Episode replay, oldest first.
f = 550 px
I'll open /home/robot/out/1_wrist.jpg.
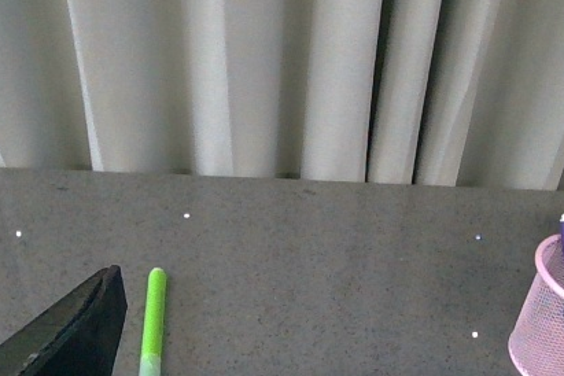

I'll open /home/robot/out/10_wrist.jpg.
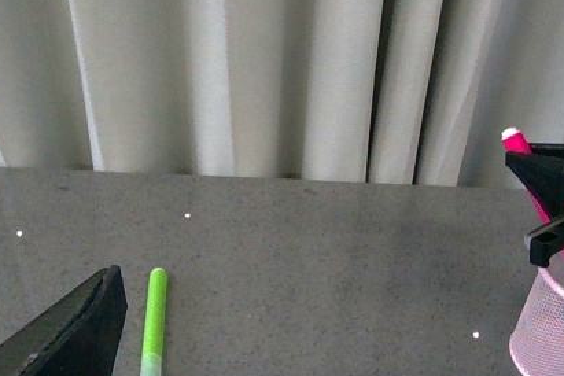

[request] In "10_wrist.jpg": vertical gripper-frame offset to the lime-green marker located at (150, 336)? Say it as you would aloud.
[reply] Down by two hundred fifty-six millimetres
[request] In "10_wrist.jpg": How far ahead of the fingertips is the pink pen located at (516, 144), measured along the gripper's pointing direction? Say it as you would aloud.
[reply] Two hundred twenty millimetres
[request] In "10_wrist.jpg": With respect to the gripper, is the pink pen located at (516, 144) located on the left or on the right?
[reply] Right
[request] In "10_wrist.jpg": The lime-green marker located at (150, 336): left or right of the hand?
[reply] Left
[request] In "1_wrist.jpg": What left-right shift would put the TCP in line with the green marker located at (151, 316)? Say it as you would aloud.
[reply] Left by one hundred twenty-two millimetres
